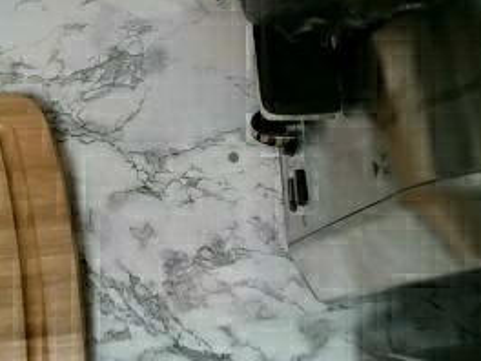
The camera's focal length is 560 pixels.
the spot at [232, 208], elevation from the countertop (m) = 0.00
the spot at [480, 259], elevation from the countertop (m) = 0.16
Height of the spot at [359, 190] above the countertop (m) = 0.13
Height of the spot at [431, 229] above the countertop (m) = 0.15
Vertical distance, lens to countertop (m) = 0.30
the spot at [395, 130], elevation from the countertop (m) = 0.15
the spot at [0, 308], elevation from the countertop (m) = 0.02
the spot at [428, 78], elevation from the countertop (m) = 0.16
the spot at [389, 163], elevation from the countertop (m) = 0.15
